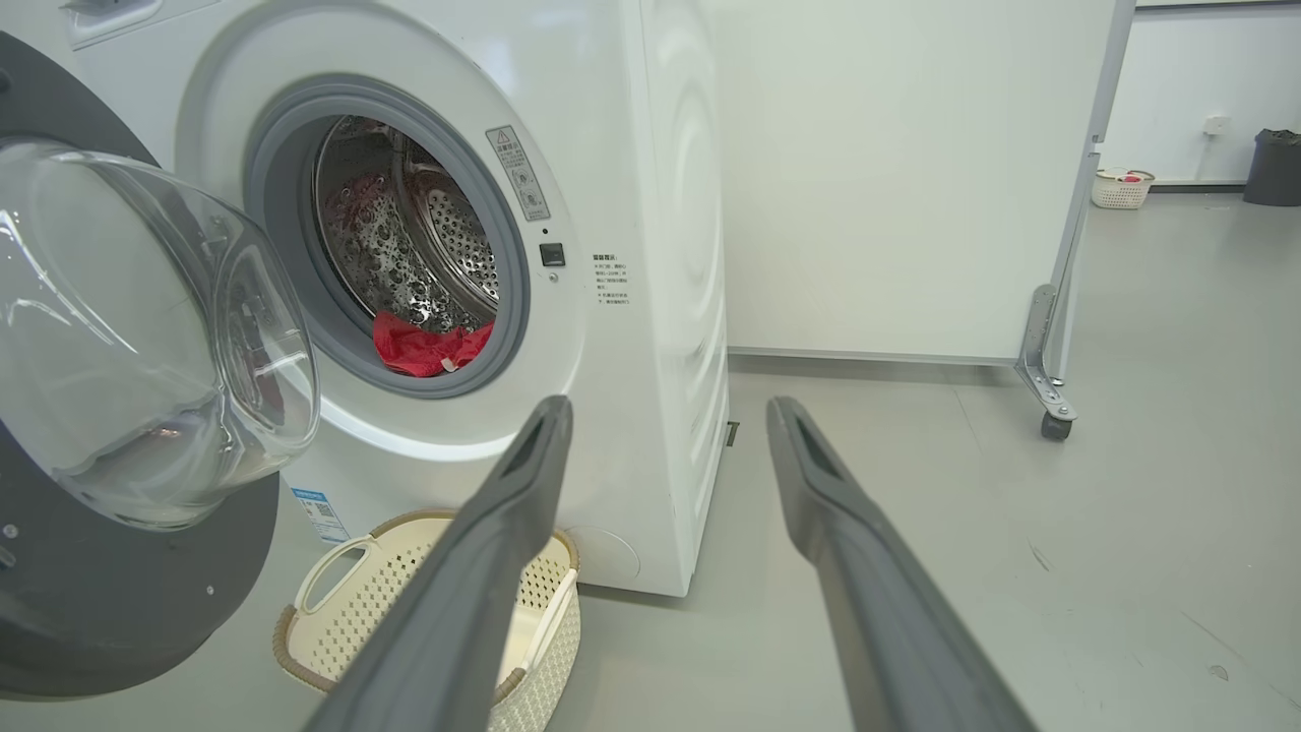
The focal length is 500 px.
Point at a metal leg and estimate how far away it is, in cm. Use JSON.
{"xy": [1059, 413], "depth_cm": 80.9}
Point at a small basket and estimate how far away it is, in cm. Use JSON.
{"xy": [322, 631], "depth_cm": 52.8}
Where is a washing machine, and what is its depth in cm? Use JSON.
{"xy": [531, 105], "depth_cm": 36.9}
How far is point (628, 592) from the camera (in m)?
0.67
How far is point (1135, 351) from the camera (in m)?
1.05
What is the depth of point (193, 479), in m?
0.34
